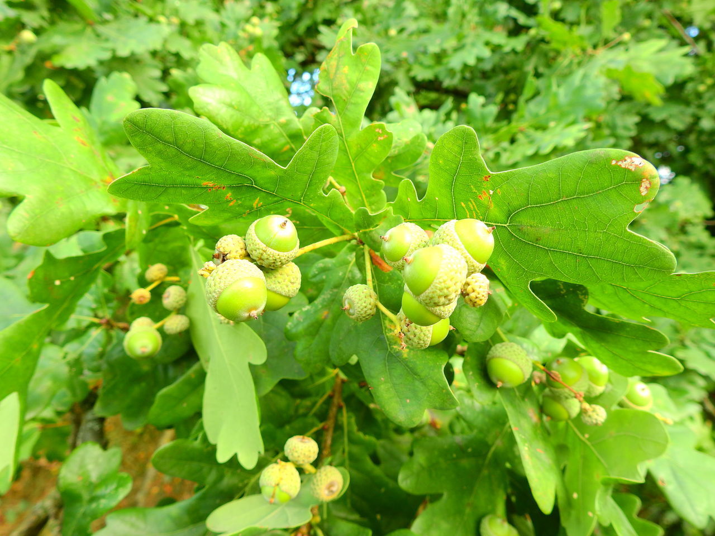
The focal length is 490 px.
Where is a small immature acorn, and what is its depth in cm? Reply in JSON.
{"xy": [435, 274], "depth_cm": 11.5}
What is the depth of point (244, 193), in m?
0.148
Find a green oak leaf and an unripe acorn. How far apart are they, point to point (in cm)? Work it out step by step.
Green oak leaf: pixel (546, 214), depth ~ 13.7 cm
Unripe acorn: pixel (237, 290), depth ~ 12.4 cm
Gap across the image ~ 8.6 cm
Depth gap = 13.7 - 12.4 = 1.3 cm
Distance = sqrt(gap across the image**2 + depth gap**2) = sqrt(8.6**2 + 1.3**2) = 8.7 cm
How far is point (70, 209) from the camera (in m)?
0.186
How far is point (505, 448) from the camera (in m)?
0.231
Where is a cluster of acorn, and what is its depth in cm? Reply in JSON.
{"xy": [563, 382], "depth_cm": 18.8}
